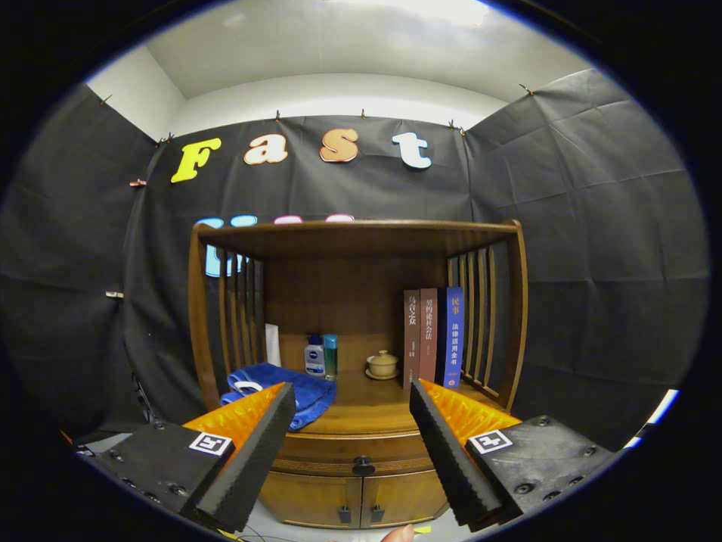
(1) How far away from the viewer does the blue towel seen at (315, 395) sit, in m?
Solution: 0.399 meters
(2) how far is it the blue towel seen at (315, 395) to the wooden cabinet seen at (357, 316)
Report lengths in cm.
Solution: 31.4 centimeters
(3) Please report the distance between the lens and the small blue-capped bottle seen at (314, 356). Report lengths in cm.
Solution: 61.4 centimeters
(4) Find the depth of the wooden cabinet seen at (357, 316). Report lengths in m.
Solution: 0.680 meters
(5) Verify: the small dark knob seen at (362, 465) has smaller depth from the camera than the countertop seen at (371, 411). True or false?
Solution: true
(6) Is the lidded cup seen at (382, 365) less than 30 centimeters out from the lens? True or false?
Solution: false
